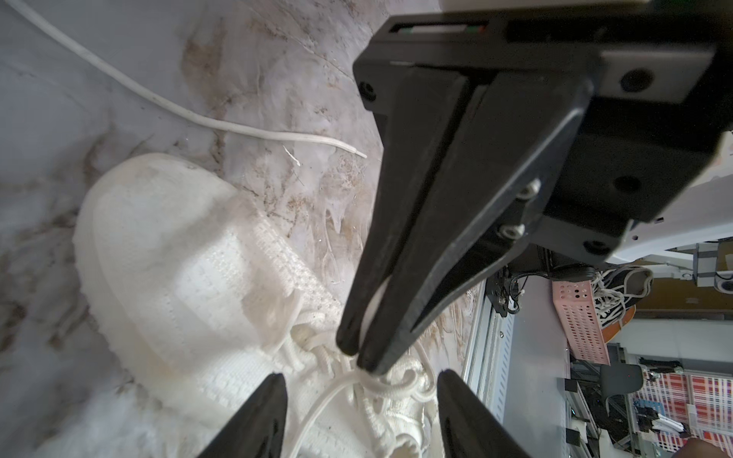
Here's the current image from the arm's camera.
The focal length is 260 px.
The distance between the lens and point x=441, y=52 is 7.5 centimeters.
Given point x=112, y=210 and point x=426, y=281, the farther one from the lens is point x=112, y=210.
From where the picture was taken, point x=129, y=301 is about 9.9 centimeters away.
Point x=116, y=211 and point x=92, y=42 differ in depth, and the closer of them is point x=116, y=211.
The depth at point x=617, y=142 is 6.7 centimeters.
